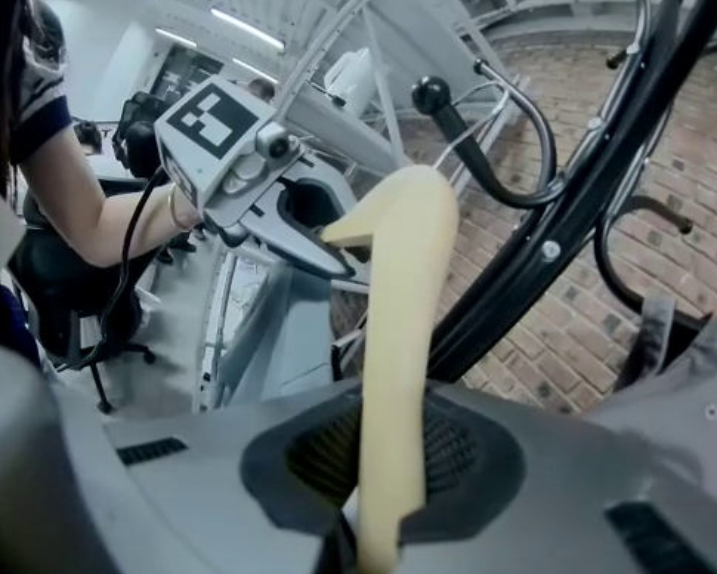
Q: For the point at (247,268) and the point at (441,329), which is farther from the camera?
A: The point at (247,268).
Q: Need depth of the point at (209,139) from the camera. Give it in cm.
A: 12.8 centimeters.
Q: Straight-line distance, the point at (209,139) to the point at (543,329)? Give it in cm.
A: 72.1 centimeters.
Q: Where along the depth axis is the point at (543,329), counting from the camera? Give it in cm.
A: 47.2 centimeters.
